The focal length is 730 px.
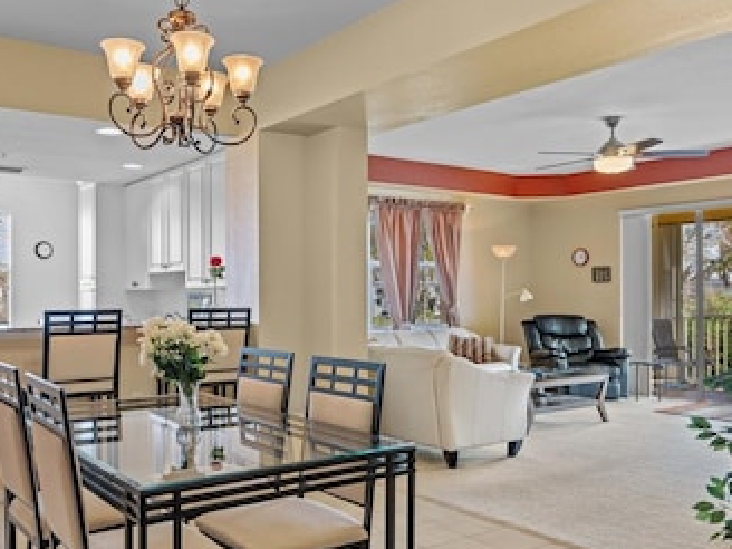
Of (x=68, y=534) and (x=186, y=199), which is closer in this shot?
(x=68, y=534)

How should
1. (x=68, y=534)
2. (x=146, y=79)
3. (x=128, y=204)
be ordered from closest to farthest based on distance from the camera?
1. (x=68, y=534)
2. (x=146, y=79)
3. (x=128, y=204)

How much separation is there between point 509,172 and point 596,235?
133 cm

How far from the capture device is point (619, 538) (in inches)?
149

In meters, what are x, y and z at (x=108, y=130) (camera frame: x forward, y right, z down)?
(4.99, -1.80, -1.00)

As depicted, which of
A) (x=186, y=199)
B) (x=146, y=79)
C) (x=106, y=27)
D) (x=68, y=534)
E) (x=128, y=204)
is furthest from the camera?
(x=128, y=204)

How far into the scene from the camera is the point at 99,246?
8.23 m

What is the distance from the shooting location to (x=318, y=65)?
4.50m

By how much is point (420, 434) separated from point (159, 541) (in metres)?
3.39

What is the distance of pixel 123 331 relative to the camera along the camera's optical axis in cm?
468

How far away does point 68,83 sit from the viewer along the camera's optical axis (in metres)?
4.49

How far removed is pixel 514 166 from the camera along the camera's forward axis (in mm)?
9035

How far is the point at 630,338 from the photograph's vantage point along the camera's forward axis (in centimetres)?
908

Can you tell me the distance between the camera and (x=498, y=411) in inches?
217

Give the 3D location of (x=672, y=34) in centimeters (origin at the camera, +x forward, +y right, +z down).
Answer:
(334, 132, -104)

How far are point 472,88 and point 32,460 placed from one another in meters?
2.96

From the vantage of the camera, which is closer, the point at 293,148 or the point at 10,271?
the point at 293,148

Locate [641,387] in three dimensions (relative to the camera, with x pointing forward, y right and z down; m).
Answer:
(8.90, 3.21, 1.33)

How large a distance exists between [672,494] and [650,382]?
4.49 meters

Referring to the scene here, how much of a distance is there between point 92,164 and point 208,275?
1.49 metres

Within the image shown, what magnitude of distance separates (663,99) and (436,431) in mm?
3133

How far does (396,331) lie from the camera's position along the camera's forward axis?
770 centimetres

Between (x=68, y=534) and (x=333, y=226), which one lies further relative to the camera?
(x=333, y=226)
